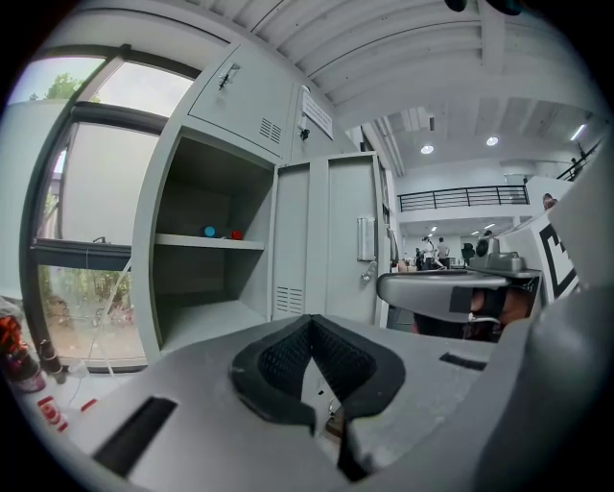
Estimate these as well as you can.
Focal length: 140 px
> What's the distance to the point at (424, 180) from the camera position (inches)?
About 197.1 inches
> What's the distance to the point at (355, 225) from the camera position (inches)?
About 11.7 inches
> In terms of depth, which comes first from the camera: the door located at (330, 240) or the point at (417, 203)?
The door located at (330, 240)
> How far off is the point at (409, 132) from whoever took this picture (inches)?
About 139.3 inches
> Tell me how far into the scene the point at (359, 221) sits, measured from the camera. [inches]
About 11.5 inches
